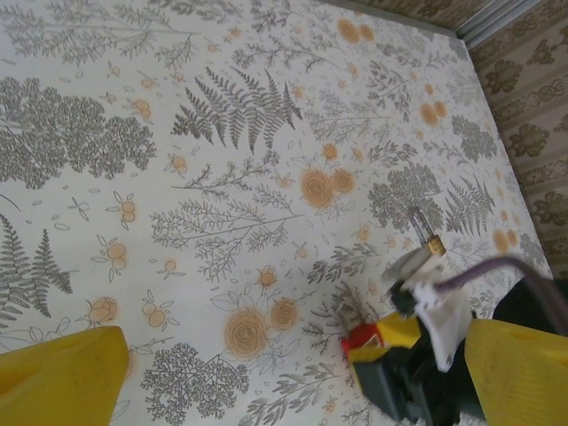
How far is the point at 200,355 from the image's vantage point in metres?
0.279

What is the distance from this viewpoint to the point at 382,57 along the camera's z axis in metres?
0.527

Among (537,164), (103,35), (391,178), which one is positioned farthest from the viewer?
(537,164)

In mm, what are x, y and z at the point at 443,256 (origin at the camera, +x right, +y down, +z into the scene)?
(215, 58, 474)

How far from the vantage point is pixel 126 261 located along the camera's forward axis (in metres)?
0.270

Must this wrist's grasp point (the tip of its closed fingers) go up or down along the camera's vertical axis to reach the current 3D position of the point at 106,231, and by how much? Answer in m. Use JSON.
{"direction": "up", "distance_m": 0.021}

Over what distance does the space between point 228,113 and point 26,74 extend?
0.169 metres

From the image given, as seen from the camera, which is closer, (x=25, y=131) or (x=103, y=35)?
(x=25, y=131)

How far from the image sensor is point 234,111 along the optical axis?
1.181 ft

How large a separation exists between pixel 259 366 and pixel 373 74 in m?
0.419

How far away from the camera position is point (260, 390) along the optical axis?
0.297m

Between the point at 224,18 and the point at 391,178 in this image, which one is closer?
the point at 224,18

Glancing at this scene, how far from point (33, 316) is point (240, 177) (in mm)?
197

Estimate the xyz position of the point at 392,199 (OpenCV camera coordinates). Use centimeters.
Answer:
(13.8, -1.9, 45.1)

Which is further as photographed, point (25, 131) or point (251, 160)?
point (251, 160)

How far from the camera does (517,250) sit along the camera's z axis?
58.3cm

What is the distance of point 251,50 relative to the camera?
1.295 feet

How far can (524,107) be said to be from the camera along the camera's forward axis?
2.204ft

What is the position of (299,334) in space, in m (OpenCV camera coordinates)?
(0.012, 0.115, 0.330)

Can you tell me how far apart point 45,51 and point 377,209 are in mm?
368

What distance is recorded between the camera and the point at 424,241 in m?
0.457

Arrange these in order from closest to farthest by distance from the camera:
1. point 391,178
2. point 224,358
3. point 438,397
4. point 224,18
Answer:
point 438,397
point 224,358
point 224,18
point 391,178

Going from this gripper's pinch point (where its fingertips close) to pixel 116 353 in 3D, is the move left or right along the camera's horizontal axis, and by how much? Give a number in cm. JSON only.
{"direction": "left", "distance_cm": 4.7}

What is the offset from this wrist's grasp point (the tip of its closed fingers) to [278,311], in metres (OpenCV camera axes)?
(-0.010, 0.057, 0.231)

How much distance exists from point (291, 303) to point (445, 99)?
18.35 inches

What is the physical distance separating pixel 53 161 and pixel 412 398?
0.328 metres

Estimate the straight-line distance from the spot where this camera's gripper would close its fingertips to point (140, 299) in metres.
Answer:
0.211
